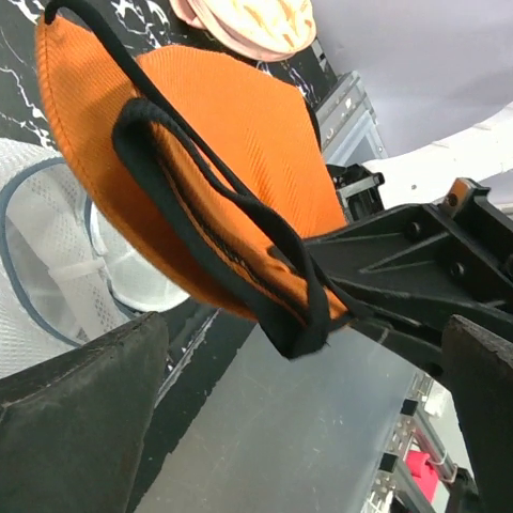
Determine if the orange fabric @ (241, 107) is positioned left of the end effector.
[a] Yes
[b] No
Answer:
a
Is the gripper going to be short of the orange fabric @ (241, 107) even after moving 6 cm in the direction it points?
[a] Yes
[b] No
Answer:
a
